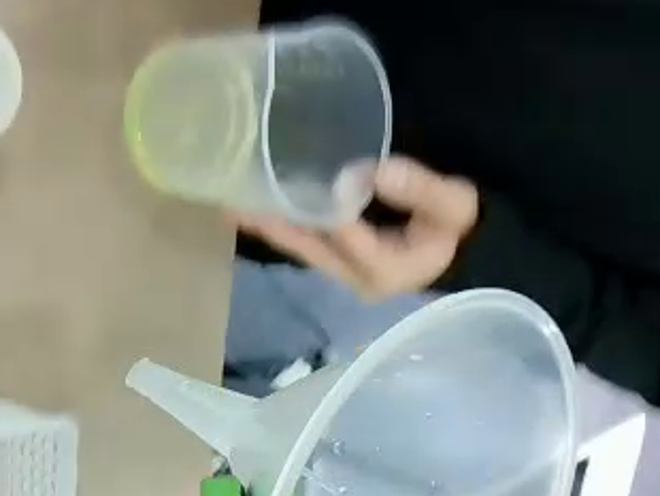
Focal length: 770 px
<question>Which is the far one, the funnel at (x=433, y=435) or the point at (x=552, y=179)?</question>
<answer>The point at (x=552, y=179)</answer>
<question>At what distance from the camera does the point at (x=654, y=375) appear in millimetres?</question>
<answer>Roughly 562 mm</answer>
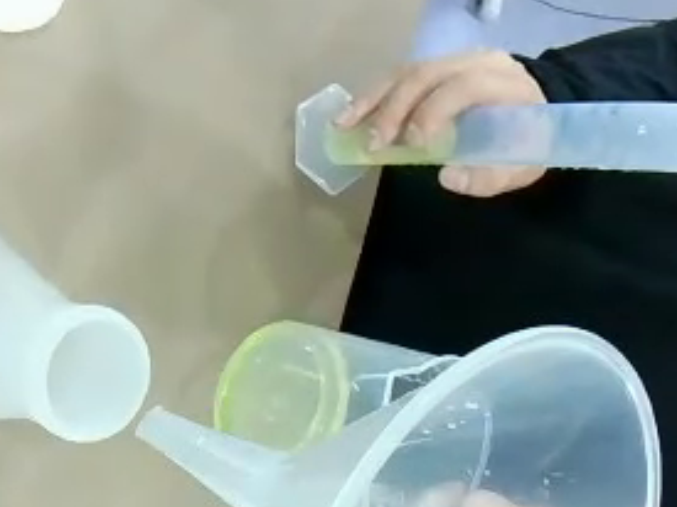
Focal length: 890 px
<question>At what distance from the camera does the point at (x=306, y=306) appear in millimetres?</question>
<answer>Roughly 603 mm</answer>
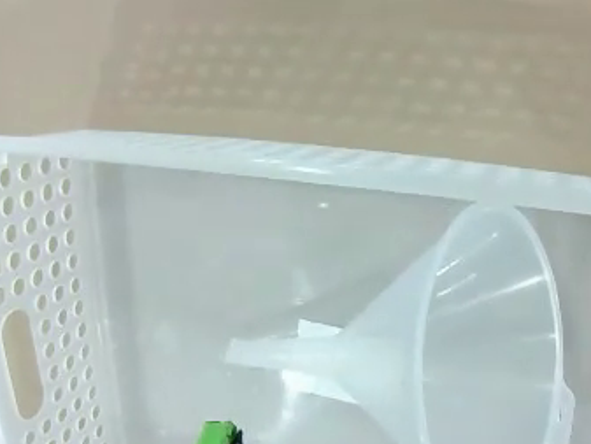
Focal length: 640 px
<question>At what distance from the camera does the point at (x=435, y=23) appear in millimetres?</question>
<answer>Roughly 218 mm</answer>
